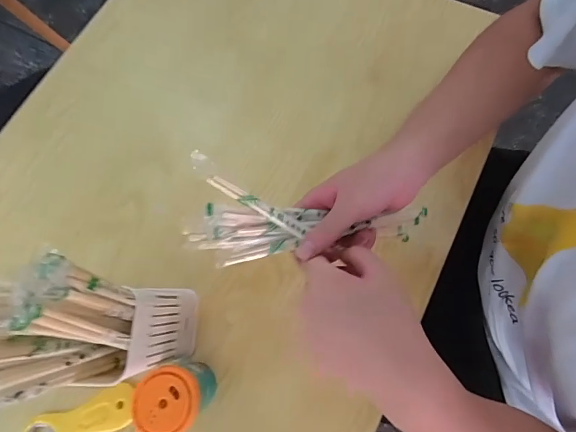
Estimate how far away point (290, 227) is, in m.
0.318
